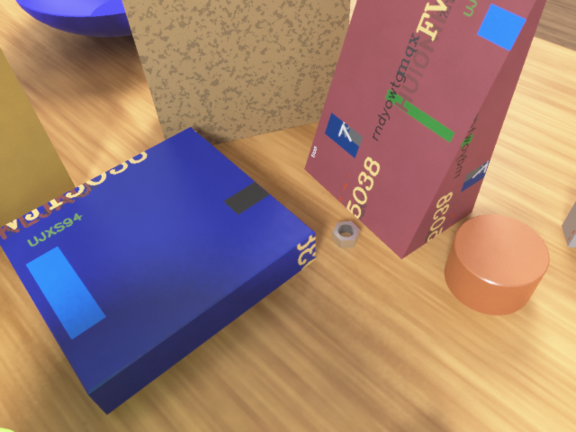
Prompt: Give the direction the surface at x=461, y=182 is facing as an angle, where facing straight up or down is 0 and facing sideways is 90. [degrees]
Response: 90

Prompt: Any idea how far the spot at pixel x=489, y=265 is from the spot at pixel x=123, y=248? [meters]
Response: 0.171

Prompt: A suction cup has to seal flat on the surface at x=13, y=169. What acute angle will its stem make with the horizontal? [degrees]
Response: 0

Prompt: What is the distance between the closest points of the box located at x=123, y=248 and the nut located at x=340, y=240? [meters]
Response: 0.015

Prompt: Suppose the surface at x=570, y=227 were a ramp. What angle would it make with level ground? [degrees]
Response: 90

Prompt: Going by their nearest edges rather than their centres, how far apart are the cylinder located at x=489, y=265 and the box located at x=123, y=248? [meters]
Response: 0.065

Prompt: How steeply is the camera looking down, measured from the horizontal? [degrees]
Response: 49

